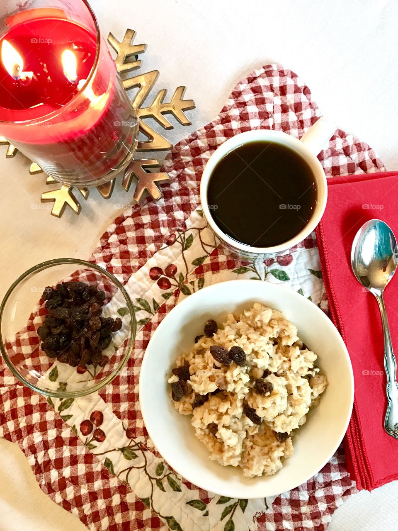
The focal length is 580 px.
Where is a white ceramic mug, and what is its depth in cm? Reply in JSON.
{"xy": [304, 152], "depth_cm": 40.2}
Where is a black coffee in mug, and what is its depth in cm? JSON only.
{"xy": [262, 193], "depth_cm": 40.9}
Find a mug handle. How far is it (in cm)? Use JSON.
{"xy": [318, 135], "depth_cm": 40.3}
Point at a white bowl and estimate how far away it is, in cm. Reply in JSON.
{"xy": [181, 428], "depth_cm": 41.4}
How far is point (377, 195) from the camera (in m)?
0.448
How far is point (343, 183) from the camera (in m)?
0.450
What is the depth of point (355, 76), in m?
0.486
